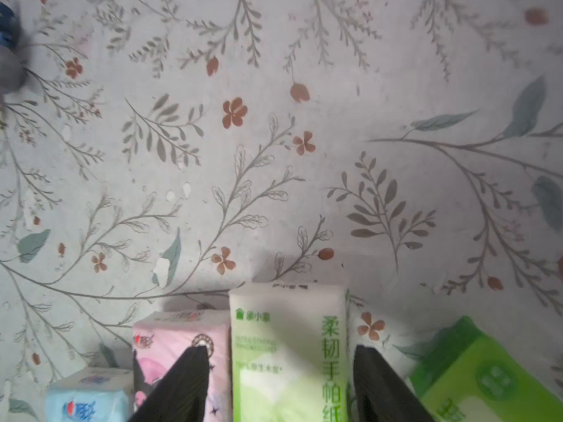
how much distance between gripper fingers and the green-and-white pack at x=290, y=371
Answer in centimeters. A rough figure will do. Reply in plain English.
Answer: From the fingertips, the distance to the green-and-white pack at x=290, y=371 comes to 3 centimeters.
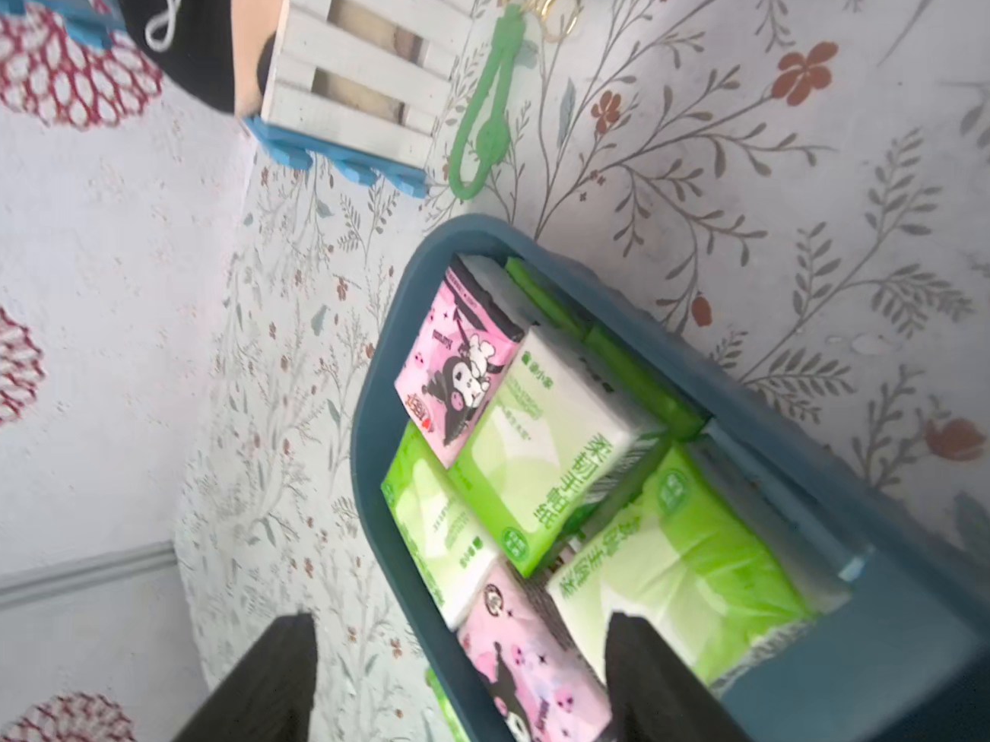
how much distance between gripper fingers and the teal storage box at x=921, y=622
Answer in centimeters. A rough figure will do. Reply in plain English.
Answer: From the fingertips, the distance to the teal storage box at x=921, y=622 comes to 14 centimeters.
